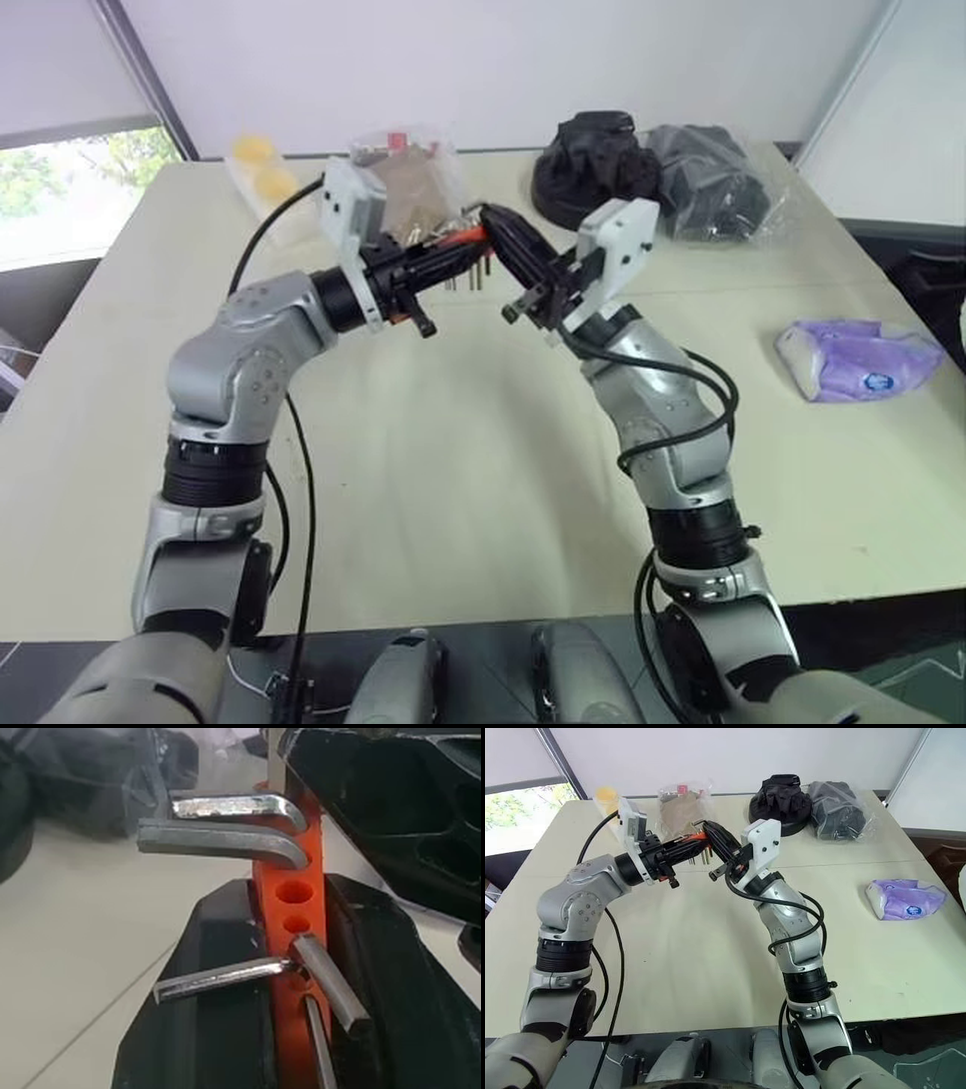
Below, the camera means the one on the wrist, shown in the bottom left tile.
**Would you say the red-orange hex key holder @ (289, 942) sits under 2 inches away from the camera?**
no

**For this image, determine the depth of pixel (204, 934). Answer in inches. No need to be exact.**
3 inches

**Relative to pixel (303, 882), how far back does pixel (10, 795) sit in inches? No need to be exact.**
15 inches

